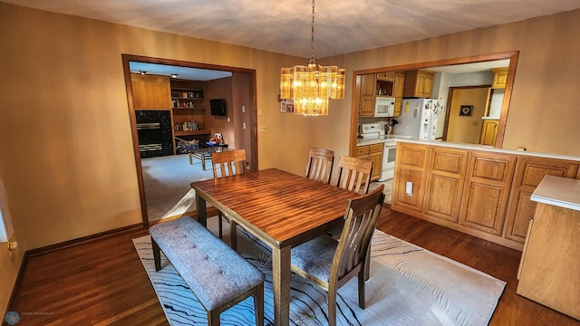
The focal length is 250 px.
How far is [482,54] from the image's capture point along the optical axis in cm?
274

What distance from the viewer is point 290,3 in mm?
2100

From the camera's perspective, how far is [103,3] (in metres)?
2.12

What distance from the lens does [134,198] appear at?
3.02m

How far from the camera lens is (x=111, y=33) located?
8.59 ft

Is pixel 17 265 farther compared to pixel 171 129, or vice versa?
pixel 171 129

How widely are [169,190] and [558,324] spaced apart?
4815 mm

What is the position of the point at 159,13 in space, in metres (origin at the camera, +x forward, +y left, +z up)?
(2.33, 1.22, 1.41)

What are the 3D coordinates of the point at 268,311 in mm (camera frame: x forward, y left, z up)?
(1838, 158, -1104)

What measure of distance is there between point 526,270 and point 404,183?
5.39 ft

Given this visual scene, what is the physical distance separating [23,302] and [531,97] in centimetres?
485

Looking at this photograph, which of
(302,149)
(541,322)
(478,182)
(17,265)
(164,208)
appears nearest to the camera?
(541,322)

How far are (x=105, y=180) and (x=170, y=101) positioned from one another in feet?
16.9

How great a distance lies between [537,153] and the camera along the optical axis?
2.44 metres

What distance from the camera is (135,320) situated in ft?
5.71

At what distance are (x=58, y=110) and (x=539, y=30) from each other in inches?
188

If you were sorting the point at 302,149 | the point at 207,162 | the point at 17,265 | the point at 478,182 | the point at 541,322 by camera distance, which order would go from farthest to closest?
1. the point at 207,162
2. the point at 302,149
3. the point at 478,182
4. the point at 17,265
5. the point at 541,322

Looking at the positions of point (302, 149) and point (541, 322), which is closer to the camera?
point (541, 322)

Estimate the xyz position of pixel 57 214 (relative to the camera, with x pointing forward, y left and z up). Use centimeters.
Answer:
(259, 242, -53)

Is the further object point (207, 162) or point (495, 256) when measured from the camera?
point (207, 162)

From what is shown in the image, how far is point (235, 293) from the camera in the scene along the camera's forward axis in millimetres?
1387

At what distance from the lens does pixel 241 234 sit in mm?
2934

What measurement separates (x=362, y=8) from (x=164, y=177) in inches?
186
